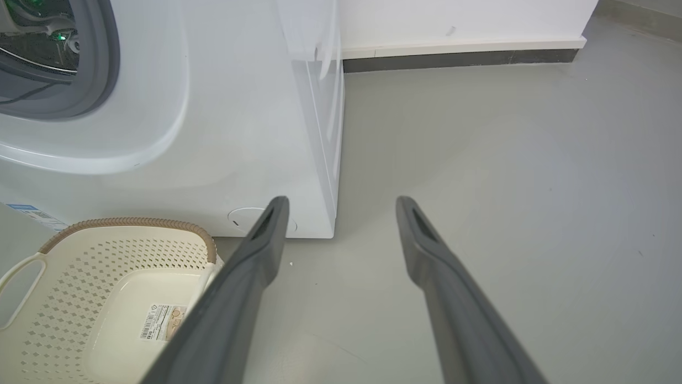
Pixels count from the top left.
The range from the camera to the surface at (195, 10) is 18.9 cm.
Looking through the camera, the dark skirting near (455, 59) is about 80.6 cm away.
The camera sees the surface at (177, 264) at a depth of 49.7 cm.
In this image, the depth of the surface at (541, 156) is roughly 61.0 cm.
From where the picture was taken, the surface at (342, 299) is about 46.9 cm away.
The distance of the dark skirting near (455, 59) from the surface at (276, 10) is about 77.3 cm.
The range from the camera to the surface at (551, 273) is 46.5 cm.
